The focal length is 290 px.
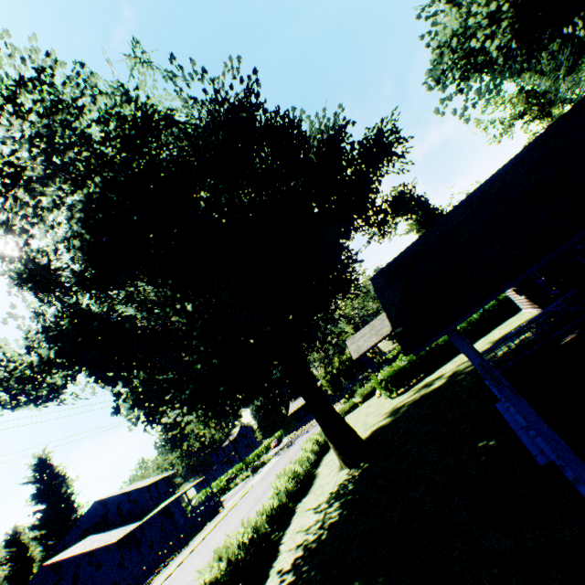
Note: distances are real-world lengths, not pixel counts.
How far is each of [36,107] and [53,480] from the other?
217ft

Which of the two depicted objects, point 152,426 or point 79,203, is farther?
point 152,426

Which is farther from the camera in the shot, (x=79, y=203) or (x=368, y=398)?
(x=368, y=398)

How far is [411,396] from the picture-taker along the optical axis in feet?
67.9

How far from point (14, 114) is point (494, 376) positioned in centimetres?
1707

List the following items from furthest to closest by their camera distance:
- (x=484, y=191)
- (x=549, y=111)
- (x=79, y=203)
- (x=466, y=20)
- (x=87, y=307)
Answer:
(x=549, y=111) → (x=466, y=20) → (x=87, y=307) → (x=79, y=203) → (x=484, y=191)

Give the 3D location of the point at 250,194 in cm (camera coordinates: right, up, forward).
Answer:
(-229, 542, 1612)

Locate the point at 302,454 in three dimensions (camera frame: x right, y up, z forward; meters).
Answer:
(0.71, -12.06, 21.73)

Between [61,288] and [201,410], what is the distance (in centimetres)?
720

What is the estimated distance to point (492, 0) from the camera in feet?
43.3

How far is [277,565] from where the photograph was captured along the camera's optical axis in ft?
35.1

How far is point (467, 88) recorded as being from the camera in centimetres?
1956

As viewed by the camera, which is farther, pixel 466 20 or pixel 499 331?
pixel 499 331

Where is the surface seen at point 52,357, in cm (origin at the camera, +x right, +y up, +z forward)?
(-1009, -275, 1230)

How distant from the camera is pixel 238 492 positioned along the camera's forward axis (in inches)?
1603

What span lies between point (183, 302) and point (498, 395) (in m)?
11.7

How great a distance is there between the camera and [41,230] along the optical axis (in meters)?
9.24

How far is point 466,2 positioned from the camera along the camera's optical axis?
14.8 m

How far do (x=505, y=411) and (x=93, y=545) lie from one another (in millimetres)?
40472

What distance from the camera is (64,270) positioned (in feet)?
33.9

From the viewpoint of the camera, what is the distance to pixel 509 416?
874cm

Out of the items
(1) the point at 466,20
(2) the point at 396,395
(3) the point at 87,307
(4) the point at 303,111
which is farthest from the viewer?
(2) the point at 396,395

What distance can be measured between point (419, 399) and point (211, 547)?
701 inches
